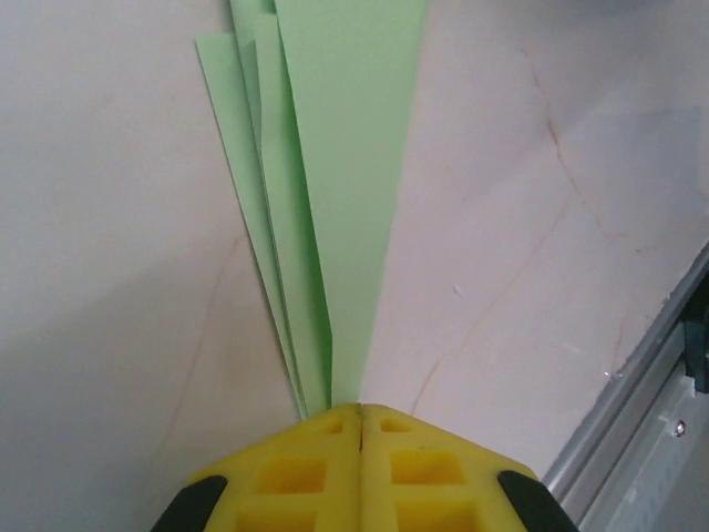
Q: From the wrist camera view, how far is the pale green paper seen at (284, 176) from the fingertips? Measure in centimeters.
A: 5.5 centimeters
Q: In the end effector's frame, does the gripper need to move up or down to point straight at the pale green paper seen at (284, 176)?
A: up
